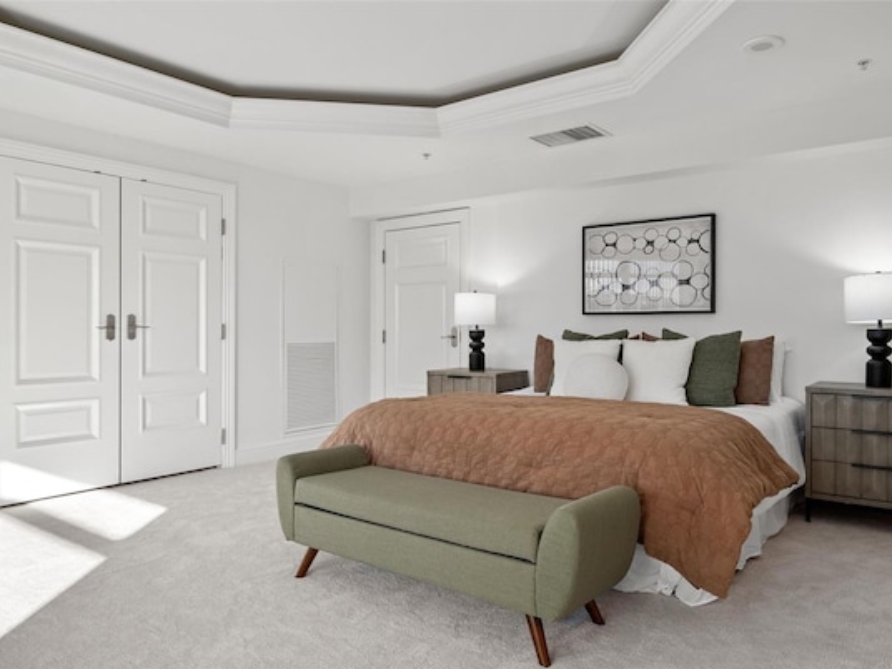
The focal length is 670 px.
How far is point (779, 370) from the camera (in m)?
4.043
